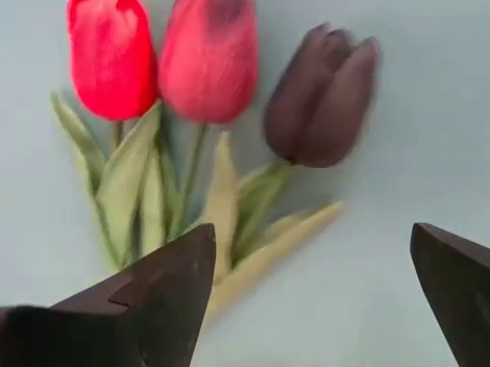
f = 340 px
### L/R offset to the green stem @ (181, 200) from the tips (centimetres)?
left: 5.7 cm

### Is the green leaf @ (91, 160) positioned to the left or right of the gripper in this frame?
left

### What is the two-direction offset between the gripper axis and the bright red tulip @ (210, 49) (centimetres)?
left: 3.3 cm, up: 5.7 cm

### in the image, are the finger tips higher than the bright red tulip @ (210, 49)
no

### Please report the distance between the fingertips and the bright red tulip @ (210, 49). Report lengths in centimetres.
6.6 cm

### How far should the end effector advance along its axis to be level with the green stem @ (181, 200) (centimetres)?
3.7 cm

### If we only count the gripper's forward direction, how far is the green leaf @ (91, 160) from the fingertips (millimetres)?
44 mm

